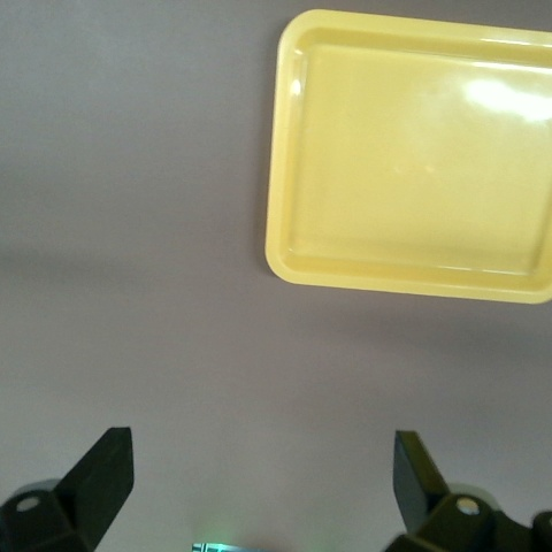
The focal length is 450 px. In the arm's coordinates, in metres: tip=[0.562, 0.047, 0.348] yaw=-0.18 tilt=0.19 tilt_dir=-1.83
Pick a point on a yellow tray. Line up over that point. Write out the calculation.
Yellow tray: pixel (441, 150)
Where the gripper would land: (288, 240)
Offset right in the image ≈ 0.162 m
Offset up in the image ≈ 0.093 m
Image right, in the arm's axes = (cos(yaw), sin(yaw)) = (cos(-0.18), sin(-0.18)) = (0.984, -0.179)
Image up, in the arm's axes = (-sin(yaw), cos(yaw)) = (0.179, 0.984)
Move = offset right * image right + offset up * image up = 0.162 * (0.984, -0.179) + 0.093 * (0.179, 0.984) = (0.176, 0.063) m
Target = tip + move = (0.562, 0.047) + (0.176, 0.063) = (0.738, 0.110) m
Length of the move = sqrt(0.176^2 + 0.063^2) = 0.187 m
Lined up already (within 0.02 m)? 0.187 >= 0.02, so no
